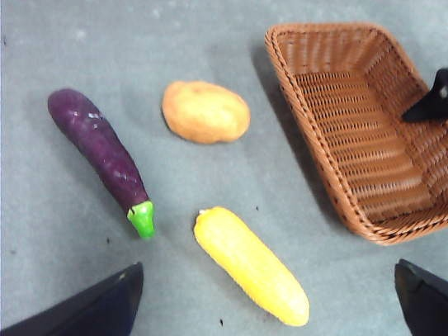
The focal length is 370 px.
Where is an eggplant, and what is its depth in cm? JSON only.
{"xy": [76, 115], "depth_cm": 34.4}
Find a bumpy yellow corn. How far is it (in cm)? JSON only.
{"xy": [223, 234], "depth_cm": 32.8}
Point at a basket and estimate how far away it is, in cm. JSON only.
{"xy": [402, 181], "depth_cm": 46.5}
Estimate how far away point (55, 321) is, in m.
0.089
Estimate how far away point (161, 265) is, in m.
0.339
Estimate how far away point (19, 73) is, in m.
0.392
